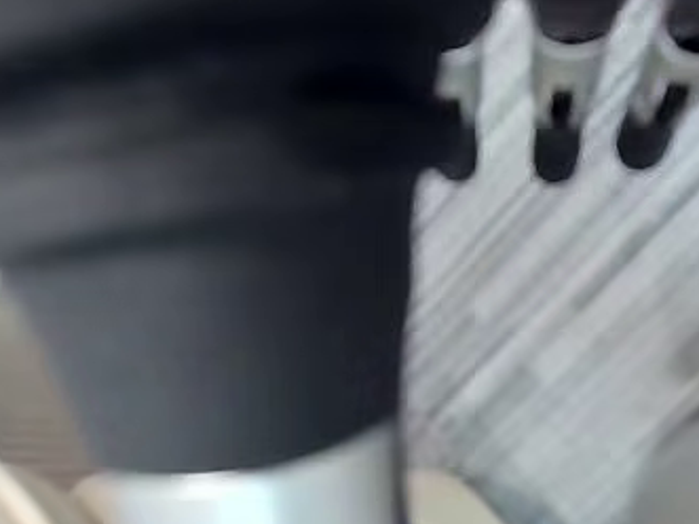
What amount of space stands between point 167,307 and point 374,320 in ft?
0.055

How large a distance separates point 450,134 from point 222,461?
0.035m

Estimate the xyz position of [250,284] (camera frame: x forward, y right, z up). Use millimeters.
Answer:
(50, -7, -2)

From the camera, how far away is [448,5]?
0.175 feet

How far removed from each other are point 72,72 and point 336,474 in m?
0.037

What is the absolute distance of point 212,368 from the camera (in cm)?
5.3

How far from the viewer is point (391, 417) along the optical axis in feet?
0.204

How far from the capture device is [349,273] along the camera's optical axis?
53 millimetres

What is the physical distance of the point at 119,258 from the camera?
5.0cm

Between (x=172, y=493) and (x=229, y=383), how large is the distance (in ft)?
0.038

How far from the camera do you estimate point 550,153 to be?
0.581ft

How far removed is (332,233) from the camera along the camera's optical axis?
0.166ft

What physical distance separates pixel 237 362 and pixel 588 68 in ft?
0.362

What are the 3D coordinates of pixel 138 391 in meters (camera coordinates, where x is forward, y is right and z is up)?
(0.055, -0.017, -0.011)

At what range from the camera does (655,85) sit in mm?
141

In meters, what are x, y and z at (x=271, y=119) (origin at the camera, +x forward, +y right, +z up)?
(0.047, -0.005, 0.010)

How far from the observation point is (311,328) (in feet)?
0.174
